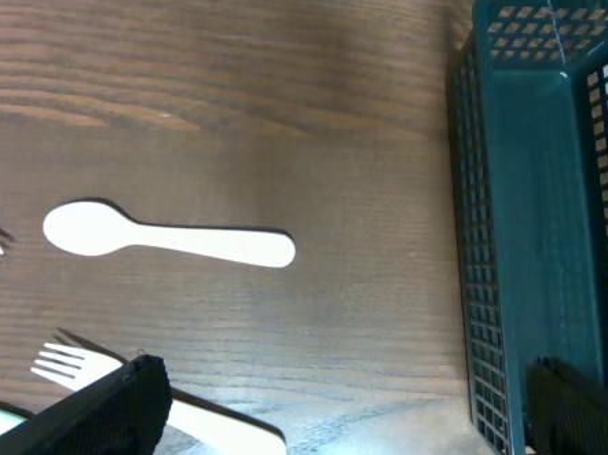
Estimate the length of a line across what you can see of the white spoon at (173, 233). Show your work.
Actual size ≈ 15.9 cm
Endpoints: (44, 226), (292, 241)
Size in pixels = √((292 - 44)² + (241 - 226)²) = 248 px
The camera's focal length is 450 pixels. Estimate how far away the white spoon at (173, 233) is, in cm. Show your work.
Distance from the camera = focal length · actual size / size in pixels = 450 · 15.9 / 248 = 28.9 cm
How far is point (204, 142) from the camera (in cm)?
30.4
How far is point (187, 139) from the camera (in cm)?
30.3
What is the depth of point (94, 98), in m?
0.298
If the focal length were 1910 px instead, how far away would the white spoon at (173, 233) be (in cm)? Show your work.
Distance from the camera = focal length · actual size / size in pixels = 1910 · 15.9 / 248 = 122.5 cm
